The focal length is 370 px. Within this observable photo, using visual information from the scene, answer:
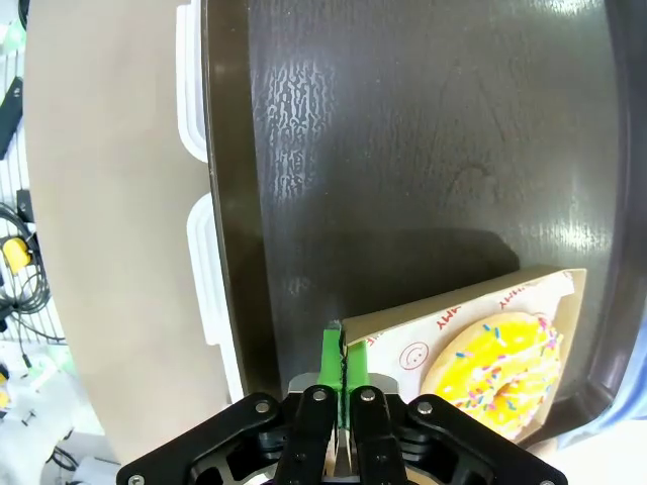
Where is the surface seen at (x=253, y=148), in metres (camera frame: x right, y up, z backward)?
(-0.033, 0.049, -0.166)

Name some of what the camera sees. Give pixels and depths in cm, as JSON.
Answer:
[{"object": "yellow donut", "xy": [495, 359], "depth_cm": 15.3}]

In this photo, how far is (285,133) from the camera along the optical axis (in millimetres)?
167

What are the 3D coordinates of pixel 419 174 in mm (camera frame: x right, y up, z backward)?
(48, 39, -180)

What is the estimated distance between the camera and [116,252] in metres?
0.401

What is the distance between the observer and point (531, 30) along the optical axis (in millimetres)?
163

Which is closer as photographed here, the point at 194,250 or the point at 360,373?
the point at 360,373

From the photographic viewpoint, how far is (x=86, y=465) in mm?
1484

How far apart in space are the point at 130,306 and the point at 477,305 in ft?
1.369

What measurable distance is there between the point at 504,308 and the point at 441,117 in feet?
0.333

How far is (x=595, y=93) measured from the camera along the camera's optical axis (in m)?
0.176

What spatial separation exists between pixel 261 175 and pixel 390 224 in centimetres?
6.9

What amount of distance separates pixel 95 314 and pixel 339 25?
1.499ft

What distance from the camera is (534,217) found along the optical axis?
194 mm

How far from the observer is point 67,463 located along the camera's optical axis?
1.540 m

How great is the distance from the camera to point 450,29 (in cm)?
16.2

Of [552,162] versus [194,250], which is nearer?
[552,162]

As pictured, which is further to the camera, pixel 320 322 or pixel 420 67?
pixel 320 322
